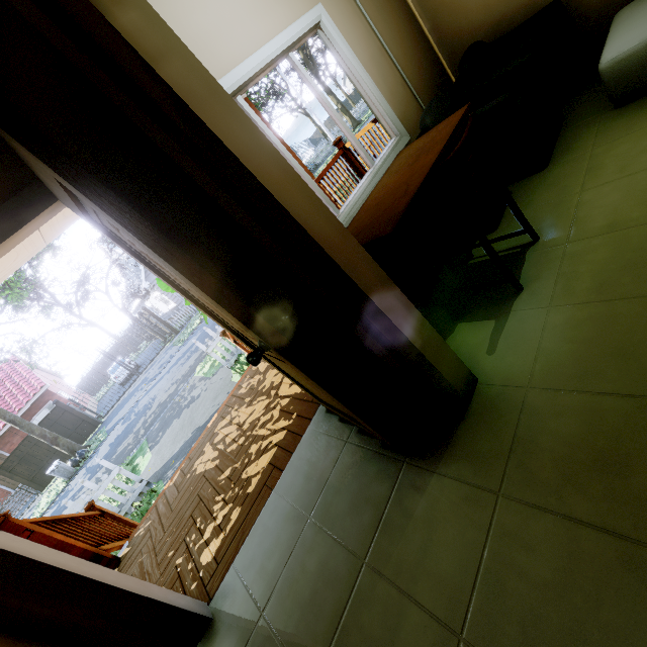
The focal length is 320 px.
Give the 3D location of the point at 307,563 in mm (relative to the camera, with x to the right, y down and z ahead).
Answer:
(-84, 1291, 1739)

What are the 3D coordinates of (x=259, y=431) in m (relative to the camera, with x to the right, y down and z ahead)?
(-0.61, 1.02, 3.07)

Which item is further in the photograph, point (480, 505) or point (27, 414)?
point (27, 414)

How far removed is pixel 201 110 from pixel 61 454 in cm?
2296

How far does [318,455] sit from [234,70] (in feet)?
9.23

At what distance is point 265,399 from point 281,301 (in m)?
1.86

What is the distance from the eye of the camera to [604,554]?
101 cm

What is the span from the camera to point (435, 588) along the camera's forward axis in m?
1.26

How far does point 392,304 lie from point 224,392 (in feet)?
21.2

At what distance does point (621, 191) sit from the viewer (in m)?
1.89

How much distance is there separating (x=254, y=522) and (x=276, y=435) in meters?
0.69

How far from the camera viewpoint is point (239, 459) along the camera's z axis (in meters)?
2.99

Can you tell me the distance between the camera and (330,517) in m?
1.84

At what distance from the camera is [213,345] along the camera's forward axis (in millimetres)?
7441

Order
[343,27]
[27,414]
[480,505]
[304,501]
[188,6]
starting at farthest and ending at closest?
[27,414] → [343,27] → [188,6] → [304,501] → [480,505]

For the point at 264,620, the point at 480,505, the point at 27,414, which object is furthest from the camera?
the point at 27,414

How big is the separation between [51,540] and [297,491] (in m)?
2.72

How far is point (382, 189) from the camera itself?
2457 mm

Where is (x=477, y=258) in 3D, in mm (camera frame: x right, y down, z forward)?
(1161, -491, 2436)

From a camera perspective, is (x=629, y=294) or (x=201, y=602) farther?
(x=201, y=602)

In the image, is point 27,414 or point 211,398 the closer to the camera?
point 211,398

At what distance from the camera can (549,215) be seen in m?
2.18

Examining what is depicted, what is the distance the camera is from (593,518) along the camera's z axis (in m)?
1.08
